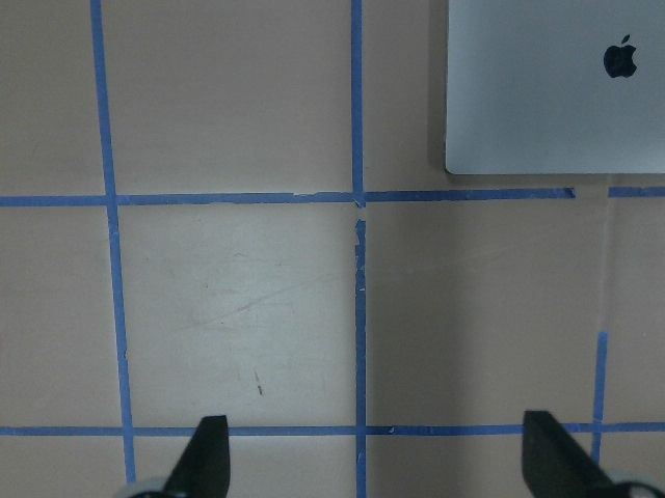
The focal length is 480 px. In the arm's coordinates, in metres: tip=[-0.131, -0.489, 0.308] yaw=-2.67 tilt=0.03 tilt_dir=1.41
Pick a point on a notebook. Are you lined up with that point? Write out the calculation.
Notebook: pixel (556, 92)
Spot straight below the gripper: (354, 267)
Error right in the picture ≈ 0.183 m
Error up in the picture ≈ 0.163 m
Picture right, in the arm's axes = (cos(yaw), sin(yaw)) = (cos(-2.67), sin(-2.67)) = (-0.891, -0.454)
Picture up, in the arm's axes = (-sin(yaw), cos(yaw)) = (0.454, -0.891)
Move = error right × picture right + error up × picture up = 0.183 × (-0.891, -0.454) + 0.163 × (0.454, -0.891) = (-0.089, -0.228) m
Target = tip + move = (-0.131, -0.489) + (-0.089, -0.228) = (-0.220, -0.717) m
Distance to move = √((-0.089)² + (-0.228)²) = 0.245 m
Lined up (within 0.02 m)? 0.245 ≥ 0.02, so no
